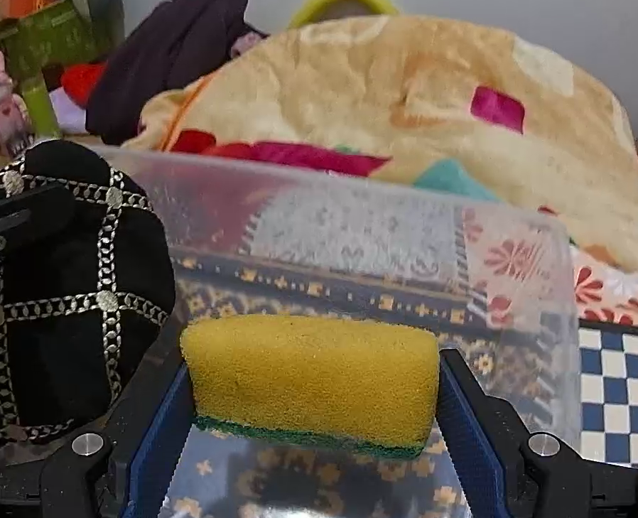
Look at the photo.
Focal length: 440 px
How far off is the surface at (634,226) from whoever took this picture in centimetres?
Answer: 45.6 centimetres
Compute the depth of the surface at (486,459) in camera coordinates. I need it in centimetres.
Answer: 7.1 centimetres
Which one is closer up, the surface at (550,204) or the surface at (199,109)?
Answer: the surface at (550,204)
what depth is the surface at (562,13) at
I need it in centimetres.
Answer: 109.3 centimetres
depth from camera for the surface at (553,193)
I need it in centimetres.
Answer: 46.8 centimetres
